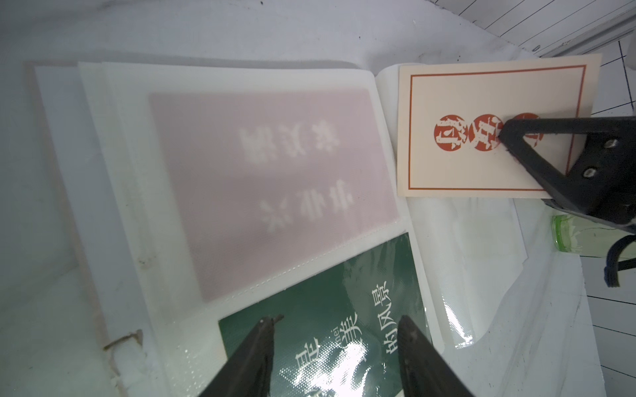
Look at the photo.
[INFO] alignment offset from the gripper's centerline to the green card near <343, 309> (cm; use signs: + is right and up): (1.0, -4.1)
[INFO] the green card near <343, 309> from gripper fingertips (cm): 5.8
